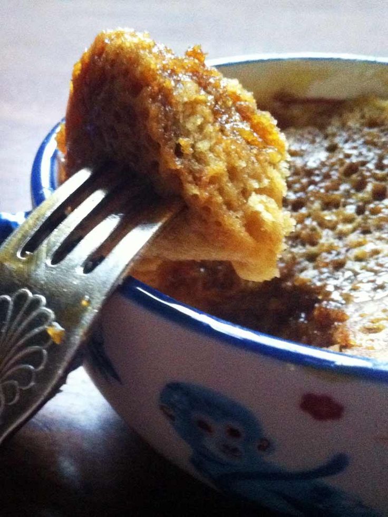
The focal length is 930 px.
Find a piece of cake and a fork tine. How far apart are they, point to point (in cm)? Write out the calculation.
Piece of cake: at (182, 147), depth ≈ 17.6 cm
Fork tine: at (135, 240), depth ≈ 16.9 cm
Offset in the image plane ≈ 2.0 cm
Depth offset = 17.6 − 16.9 = 0.7 cm
Total distance = √(offset in the image plane² + depth offset²) = √(2.0² + 0.7²) = 2.1 cm
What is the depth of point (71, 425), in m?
0.207
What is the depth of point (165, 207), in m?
0.177
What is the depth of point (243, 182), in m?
0.182
